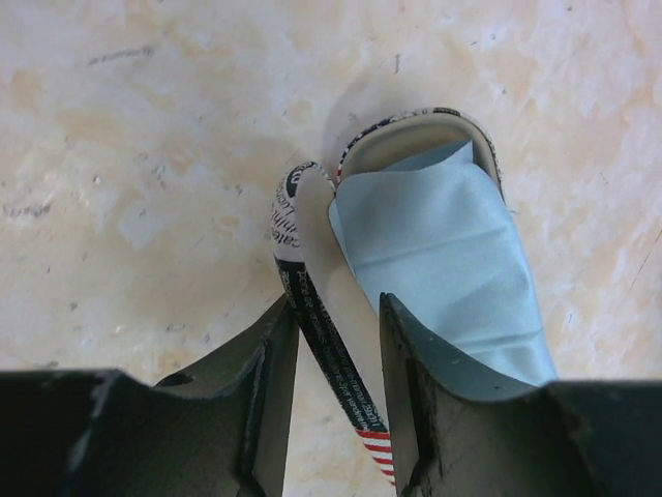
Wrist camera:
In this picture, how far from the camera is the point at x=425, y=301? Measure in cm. 16.2
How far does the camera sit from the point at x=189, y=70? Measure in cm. 13.6
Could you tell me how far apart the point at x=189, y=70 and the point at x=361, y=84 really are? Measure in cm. 6.7
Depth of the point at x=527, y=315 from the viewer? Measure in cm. 15.5
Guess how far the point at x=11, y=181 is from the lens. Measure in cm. 12.1
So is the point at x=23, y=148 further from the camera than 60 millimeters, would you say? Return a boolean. True
